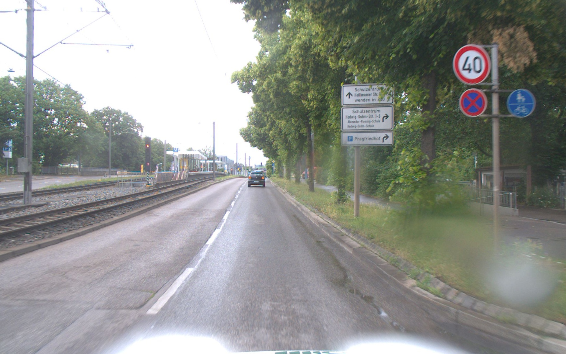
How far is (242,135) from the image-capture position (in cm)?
7326

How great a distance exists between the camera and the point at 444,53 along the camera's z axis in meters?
10.1

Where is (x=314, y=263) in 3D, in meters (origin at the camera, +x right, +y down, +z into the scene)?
(0.50, 1.60, 9.00)

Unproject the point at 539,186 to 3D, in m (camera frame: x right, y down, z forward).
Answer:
(14.77, 0.71, 27.97)

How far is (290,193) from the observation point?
104ft

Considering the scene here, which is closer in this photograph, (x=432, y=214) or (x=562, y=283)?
(x=562, y=283)

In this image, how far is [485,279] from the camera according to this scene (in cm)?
595

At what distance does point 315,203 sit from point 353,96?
6.25 m

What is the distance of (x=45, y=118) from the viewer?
69.7 m

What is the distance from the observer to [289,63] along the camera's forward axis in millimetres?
20405

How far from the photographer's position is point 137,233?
489 inches

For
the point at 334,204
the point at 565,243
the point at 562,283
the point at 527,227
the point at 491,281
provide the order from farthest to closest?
1. the point at 334,204
2. the point at 527,227
3. the point at 565,243
4. the point at 491,281
5. the point at 562,283

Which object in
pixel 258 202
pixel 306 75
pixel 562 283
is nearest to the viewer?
pixel 562 283

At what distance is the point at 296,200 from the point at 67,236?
15.5 m

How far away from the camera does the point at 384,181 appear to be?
88.3 ft

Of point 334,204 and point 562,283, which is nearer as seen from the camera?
point 562,283

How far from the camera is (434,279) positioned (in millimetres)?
6541

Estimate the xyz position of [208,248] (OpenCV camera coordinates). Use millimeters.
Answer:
(-1750, 1564, 10557)

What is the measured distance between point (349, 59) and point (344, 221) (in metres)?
4.42

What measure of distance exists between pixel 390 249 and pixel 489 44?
3.81 meters

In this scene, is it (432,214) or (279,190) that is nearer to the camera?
(432,214)

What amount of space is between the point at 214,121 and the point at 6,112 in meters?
30.3

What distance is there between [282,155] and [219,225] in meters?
49.8
